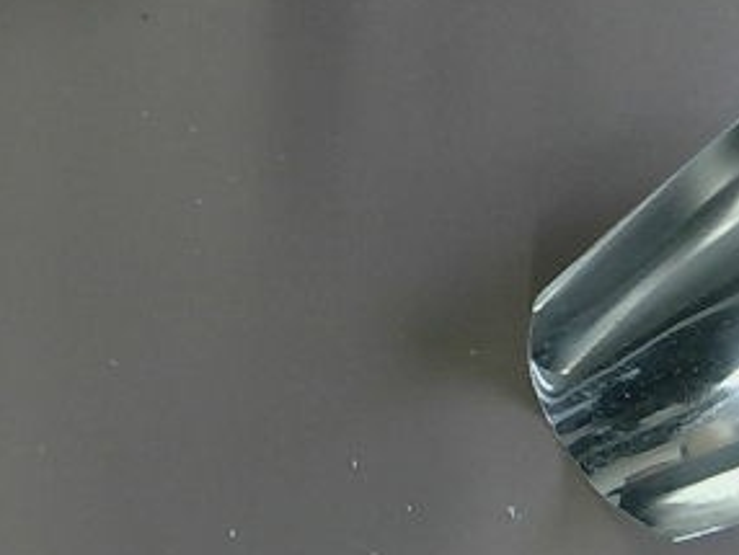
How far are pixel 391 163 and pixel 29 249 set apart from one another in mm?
104

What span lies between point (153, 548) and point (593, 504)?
119 mm

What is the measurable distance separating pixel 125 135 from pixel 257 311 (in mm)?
63

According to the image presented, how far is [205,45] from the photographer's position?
13.39 inches

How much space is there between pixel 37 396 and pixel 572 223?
0.15 metres

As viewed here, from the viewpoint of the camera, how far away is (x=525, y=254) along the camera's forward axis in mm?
327

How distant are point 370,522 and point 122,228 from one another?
10.6cm

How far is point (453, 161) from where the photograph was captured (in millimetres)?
330

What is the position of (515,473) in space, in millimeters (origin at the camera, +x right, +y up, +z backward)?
(39, -53, -324)

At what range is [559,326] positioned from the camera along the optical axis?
12.34 inches

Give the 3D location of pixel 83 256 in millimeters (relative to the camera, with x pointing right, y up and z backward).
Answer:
(-79, 6, -342)

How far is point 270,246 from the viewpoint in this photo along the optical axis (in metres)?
0.34

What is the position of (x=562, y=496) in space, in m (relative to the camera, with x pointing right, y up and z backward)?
(0.052, -0.059, -0.322)

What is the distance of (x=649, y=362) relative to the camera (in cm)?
30.8

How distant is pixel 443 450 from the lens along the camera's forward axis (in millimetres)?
327

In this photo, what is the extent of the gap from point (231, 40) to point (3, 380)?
114 millimetres

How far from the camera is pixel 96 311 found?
0.34 meters

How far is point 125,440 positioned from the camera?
0.34 metres

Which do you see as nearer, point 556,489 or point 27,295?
point 556,489
